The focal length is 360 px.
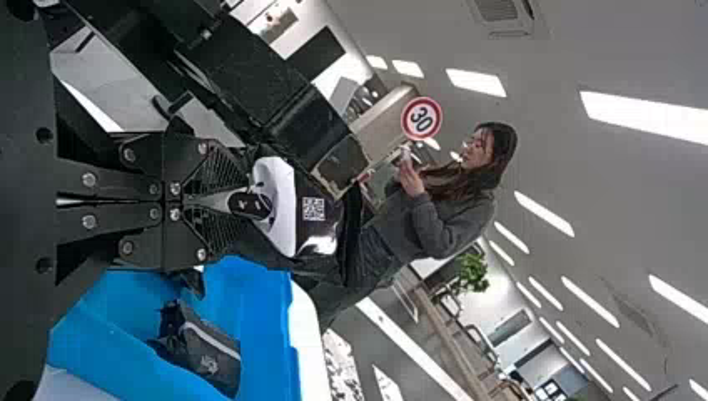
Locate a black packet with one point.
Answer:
[329, 238]

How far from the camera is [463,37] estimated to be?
149.49 inches

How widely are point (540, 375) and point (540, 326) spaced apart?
852 millimetres

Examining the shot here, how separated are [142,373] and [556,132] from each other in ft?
12.820

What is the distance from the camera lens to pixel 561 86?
298.3 cm

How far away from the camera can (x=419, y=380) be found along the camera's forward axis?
12.903ft

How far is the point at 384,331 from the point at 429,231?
9.794ft

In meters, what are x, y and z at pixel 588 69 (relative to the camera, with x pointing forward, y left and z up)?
(2.603, -1.663, 0.941)

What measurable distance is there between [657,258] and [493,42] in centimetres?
256.6

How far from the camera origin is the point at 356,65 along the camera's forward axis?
22.256 feet

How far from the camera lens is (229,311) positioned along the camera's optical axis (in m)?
0.496

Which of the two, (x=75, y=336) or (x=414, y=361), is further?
(x=414, y=361)

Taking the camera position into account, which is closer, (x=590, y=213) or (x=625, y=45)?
(x=625, y=45)

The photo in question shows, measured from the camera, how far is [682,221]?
2.829 meters

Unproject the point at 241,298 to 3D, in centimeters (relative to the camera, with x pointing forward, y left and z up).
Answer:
(52.8, 17.2, -14.5)

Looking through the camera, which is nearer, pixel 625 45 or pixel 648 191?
pixel 625 45

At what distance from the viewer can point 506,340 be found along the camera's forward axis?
21.848ft

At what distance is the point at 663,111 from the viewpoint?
87.16 inches
